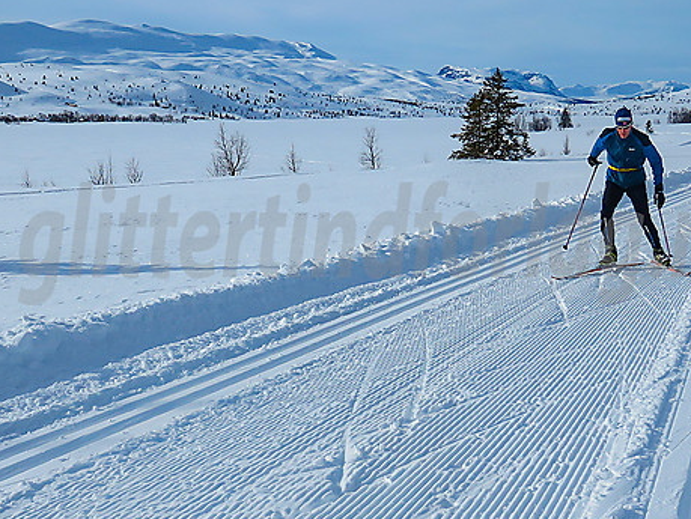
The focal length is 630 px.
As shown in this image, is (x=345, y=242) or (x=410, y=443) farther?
(x=345, y=242)

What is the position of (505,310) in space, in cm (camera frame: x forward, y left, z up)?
(620, -162, -51)

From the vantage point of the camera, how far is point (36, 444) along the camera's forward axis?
3942mm

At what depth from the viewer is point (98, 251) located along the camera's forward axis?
10.2 meters

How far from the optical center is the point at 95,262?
30.8ft

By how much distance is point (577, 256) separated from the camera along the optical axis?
8599 millimetres

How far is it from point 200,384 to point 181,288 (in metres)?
2.86

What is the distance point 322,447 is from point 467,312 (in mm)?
2911

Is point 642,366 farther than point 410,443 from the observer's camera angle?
Yes

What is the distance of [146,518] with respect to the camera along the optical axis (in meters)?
3.13

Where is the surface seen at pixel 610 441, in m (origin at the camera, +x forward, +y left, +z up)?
(3.51, -1.53, -1.05)

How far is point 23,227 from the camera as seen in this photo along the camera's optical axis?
1322cm

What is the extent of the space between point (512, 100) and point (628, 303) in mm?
28206

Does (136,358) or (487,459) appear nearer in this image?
(487,459)

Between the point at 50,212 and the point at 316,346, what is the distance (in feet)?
38.2

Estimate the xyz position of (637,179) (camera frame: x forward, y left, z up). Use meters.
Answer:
(7.89, -3.83, 1.04)

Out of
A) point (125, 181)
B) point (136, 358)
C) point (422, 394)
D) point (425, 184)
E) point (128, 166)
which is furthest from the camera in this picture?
point (128, 166)

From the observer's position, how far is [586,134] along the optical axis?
204ft

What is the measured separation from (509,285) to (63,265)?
20.5 ft

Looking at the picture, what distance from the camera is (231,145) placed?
38.2m

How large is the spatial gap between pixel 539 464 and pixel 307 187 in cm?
1607

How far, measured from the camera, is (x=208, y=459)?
3638 millimetres

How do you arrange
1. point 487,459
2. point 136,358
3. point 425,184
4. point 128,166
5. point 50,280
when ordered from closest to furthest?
point 487,459
point 136,358
point 50,280
point 425,184
point 128,166
